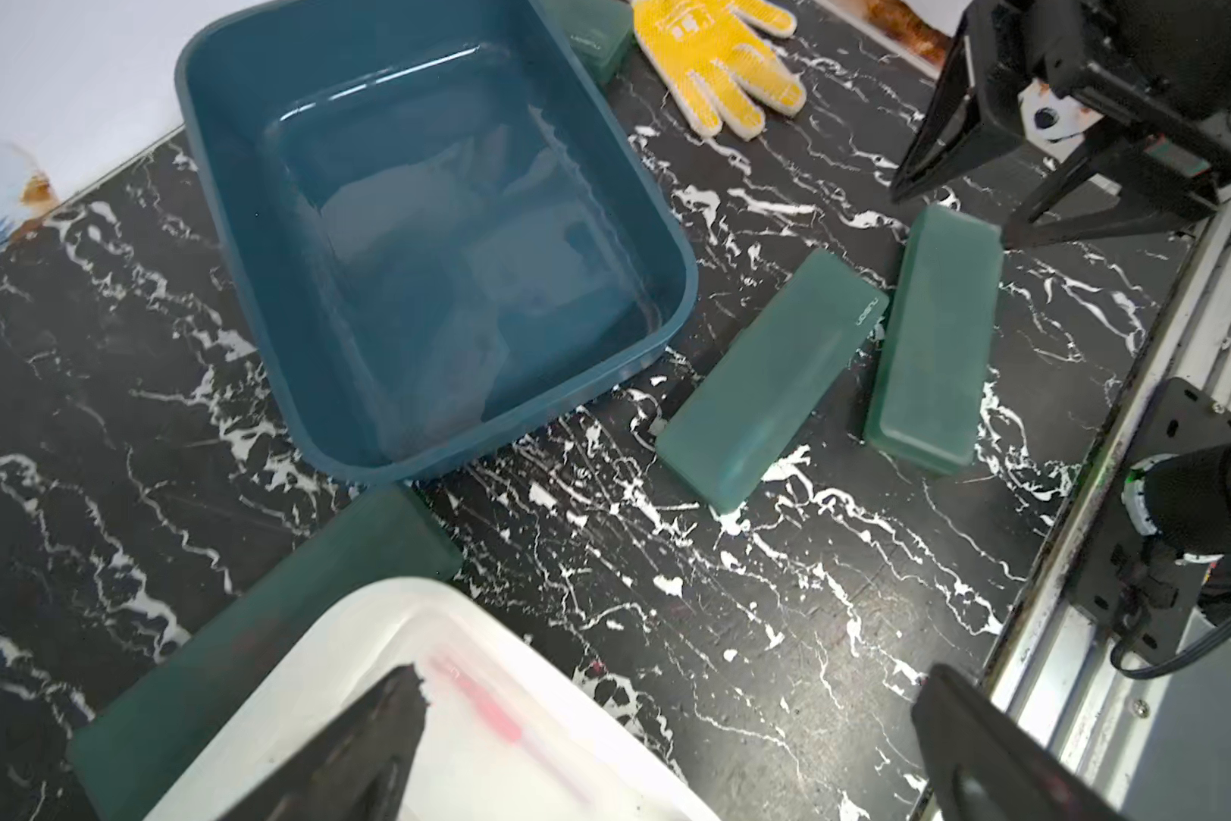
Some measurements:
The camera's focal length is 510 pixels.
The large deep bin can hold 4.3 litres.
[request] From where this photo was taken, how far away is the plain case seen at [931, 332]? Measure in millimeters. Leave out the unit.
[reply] 372
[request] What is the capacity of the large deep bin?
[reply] 4.3 litres
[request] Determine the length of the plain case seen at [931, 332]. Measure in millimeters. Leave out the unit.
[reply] 197
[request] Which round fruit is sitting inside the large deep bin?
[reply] There is no fruit in the large deep bin; it is empty.
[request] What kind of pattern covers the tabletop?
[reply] The tabletop has a black marble-like pattern with irregular white veins.
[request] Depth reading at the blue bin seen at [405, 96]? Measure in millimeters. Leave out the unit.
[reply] 424
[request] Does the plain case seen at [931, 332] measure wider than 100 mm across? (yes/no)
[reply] No.
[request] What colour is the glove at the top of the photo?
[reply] The glove is yellow with white edges.
